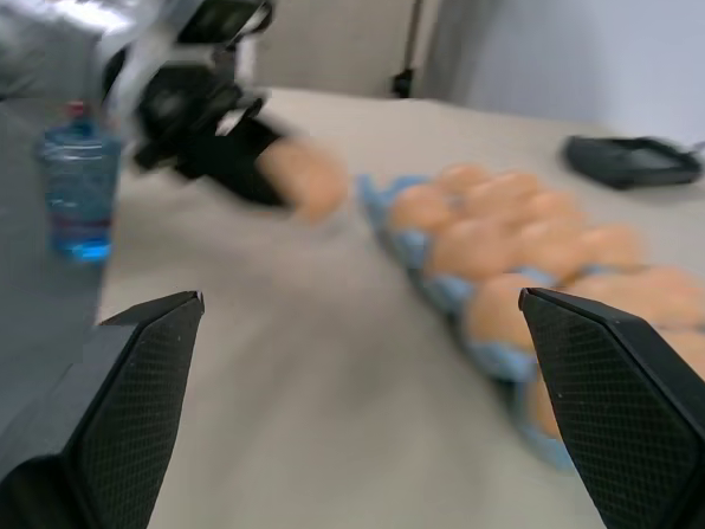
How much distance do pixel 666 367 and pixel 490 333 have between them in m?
0.139

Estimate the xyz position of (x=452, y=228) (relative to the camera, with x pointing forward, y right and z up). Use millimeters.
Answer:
(249, 53, 19)

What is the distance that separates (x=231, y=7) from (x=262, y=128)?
5.9cm

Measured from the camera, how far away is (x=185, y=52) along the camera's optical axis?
226mm

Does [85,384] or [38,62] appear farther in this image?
[38,62]

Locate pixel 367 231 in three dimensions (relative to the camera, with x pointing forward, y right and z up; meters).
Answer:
(0.354, 0.011, 0.025)

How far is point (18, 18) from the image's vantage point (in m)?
0.242

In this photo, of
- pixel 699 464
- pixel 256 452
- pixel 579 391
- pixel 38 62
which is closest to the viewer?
pixel 699 464

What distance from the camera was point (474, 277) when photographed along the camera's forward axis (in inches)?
9.04

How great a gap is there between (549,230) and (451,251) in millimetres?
67

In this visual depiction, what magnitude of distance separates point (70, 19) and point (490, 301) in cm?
25.4

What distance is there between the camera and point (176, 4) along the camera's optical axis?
0.206m

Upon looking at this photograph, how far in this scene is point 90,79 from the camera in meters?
0.240

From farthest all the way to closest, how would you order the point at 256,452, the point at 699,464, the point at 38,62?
the point at 38,62, the point at 256,452, the point at 699,464

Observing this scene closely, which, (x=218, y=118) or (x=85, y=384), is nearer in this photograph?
(x=85, y=384)

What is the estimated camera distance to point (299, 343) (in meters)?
0.239

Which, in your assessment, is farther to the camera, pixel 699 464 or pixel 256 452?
pixel 256 452

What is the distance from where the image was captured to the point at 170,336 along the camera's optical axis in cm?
8.2

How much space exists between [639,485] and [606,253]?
0.240m

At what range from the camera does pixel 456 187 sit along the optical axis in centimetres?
32.2

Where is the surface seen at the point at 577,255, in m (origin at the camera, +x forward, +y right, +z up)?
(0.260, 0.125, 0.005)

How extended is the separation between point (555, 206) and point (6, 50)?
0.343m

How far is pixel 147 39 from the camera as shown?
0.217 metres
